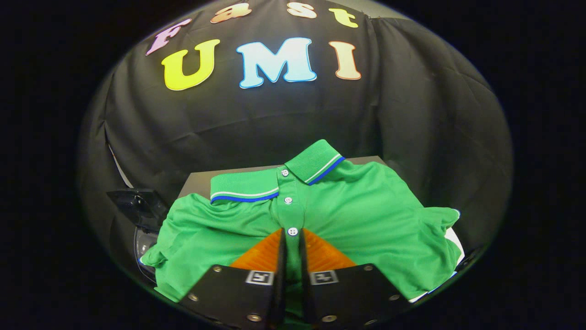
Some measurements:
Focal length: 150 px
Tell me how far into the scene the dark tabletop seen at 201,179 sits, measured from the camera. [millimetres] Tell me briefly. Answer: I'd estimate 240 mm.
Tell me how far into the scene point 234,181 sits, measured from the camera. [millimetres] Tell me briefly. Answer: I'd estimate 197 mm.
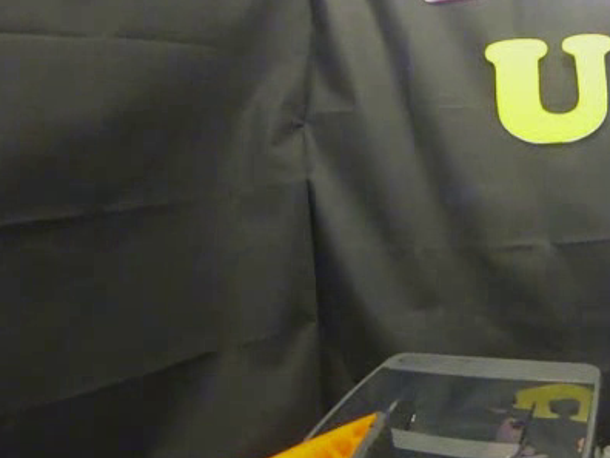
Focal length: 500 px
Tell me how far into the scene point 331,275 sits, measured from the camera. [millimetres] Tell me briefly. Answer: I'd estimate 706 mm.
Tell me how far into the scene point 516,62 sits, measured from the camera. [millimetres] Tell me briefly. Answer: I'd estimate 610 mm.
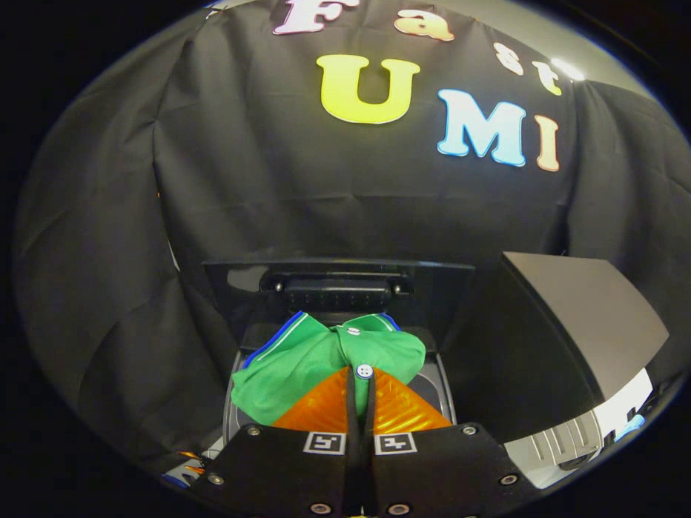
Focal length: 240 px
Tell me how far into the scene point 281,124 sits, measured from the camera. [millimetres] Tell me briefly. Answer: I'd estimate 601 mm.
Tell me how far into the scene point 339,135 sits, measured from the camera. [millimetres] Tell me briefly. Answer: I'd estimate 659 mm.
